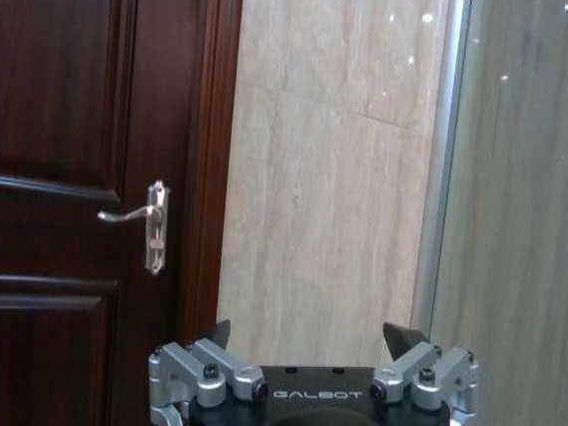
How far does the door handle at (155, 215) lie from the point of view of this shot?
Approx. 27.3 in.
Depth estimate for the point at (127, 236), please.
Approx. 27.5 in.
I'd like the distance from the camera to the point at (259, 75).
Approx. 26.2 in.
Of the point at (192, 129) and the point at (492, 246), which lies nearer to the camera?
The point at (192, 129).
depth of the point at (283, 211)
Approx. 27.6 in.
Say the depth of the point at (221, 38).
Approx. 24.4 in.
